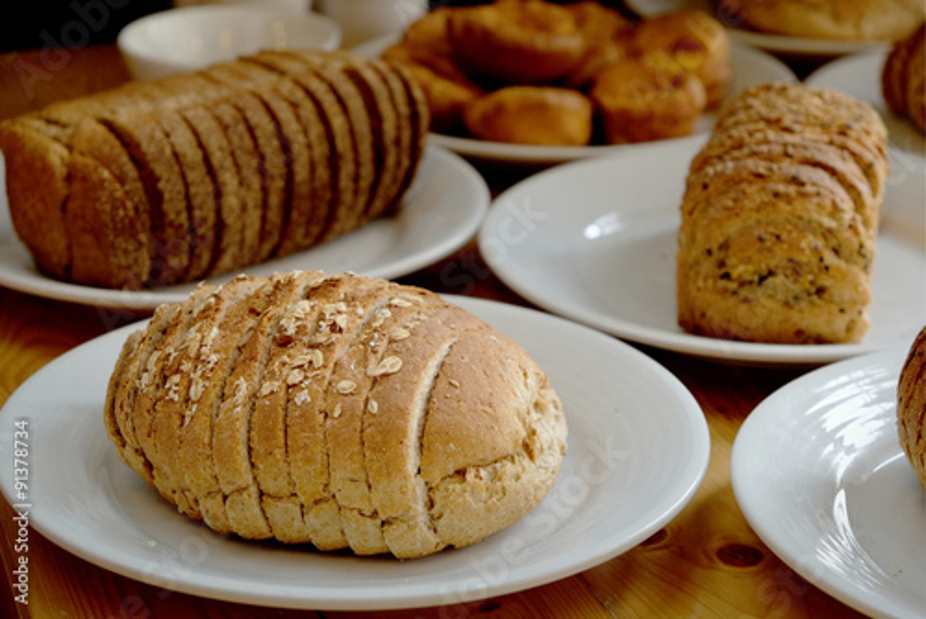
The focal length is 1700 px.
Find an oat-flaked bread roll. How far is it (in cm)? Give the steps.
Position in the image: (336, 416)
Edge pixels: (110, 386), (562, 445)
Size in the image = √((562 - 110)² + (445 - 386)²) = 456 px
True size ≈ 17.0 cm
Depth = focal length × true size / size in the image = 1700 × 17.0 / 456 = 63.4 cm
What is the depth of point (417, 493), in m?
0.62
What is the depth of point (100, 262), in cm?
85.4
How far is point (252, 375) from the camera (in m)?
0.64
